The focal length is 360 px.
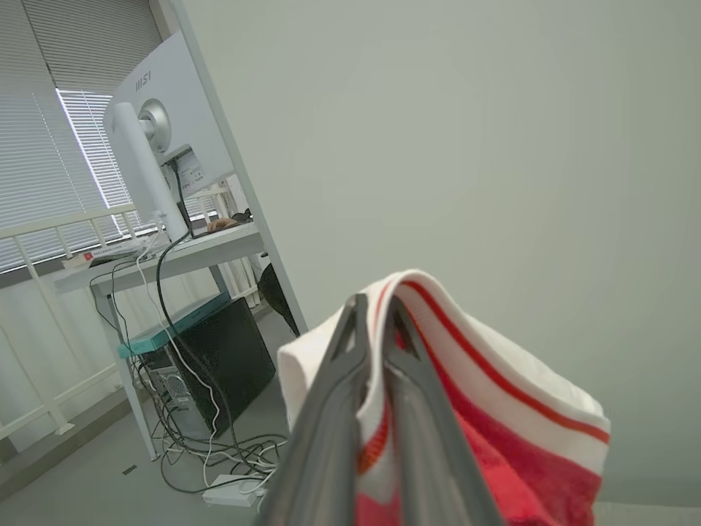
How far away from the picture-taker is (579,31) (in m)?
0.41

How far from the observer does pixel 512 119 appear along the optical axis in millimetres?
475

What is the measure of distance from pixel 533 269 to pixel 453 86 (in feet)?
0.95

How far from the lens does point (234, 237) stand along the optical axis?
0.75m

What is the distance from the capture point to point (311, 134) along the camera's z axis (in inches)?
23.92

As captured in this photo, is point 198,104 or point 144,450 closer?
point 198,104

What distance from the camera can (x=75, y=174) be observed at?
6.480 ft

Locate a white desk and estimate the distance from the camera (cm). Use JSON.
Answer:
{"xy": [157, 255], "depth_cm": 88.2}

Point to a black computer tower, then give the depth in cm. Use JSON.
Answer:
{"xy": [222, 350], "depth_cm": 142.0}

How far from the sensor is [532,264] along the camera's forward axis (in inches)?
20.47

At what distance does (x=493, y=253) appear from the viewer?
54.1 centimetres

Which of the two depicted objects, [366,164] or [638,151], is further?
[366,164]

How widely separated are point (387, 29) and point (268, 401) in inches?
53.40

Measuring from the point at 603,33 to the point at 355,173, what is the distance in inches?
14.76

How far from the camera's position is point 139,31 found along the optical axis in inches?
96.50

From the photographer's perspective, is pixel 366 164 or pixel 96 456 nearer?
pixel 366 164

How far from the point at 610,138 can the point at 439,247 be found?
27.3 cm

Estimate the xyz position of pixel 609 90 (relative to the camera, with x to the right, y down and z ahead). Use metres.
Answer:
(0.321, -0.216, 0.418)

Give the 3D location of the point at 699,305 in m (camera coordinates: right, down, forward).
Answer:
(0.479, 0.057, 0.437)
